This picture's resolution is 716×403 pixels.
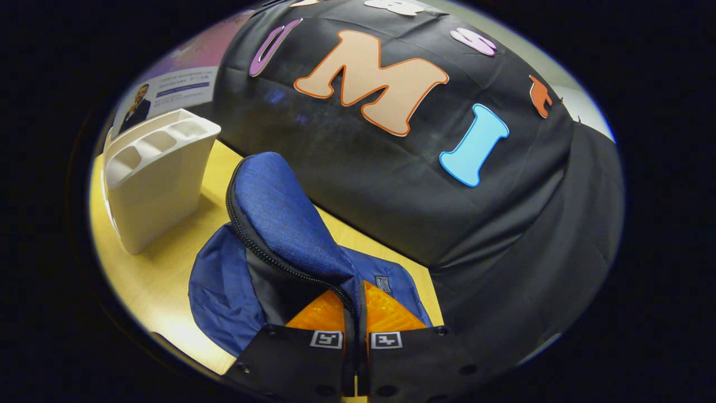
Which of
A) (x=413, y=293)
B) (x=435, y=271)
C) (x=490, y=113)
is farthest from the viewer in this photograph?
(x=435, y=271)

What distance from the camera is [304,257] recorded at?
0.098m

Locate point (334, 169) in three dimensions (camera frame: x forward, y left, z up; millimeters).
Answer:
(524, 72, 128)

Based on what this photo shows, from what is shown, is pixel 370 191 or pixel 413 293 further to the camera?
pixel 370 191

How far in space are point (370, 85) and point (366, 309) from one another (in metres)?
0.539

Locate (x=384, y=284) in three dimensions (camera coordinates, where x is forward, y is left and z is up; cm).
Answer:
(30.2, -4.9, -16.4)

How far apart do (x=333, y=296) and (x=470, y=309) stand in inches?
34.05

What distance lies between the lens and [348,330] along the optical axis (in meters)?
0.072

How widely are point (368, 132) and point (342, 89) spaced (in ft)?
0.555

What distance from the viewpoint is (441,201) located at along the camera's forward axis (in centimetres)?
52.8

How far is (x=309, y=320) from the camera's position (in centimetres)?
7.8

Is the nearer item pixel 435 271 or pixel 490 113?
pixel 490 113

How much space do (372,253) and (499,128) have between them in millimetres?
641

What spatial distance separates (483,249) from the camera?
57.4 centimetres

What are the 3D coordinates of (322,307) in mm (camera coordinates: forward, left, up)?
(92, 22, -70)

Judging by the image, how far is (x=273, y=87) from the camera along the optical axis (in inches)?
16.09

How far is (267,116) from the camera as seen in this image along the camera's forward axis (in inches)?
18.22

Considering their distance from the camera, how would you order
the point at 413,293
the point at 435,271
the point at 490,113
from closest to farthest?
1. the point at 413,293
2. the point at 490,113
3. the point at 435,271

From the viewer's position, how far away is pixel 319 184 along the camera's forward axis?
552 millimetres

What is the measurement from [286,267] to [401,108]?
502mm

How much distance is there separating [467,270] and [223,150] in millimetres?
1129

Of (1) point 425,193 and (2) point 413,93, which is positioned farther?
(1) point 425,193

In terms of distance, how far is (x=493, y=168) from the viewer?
1.501ft
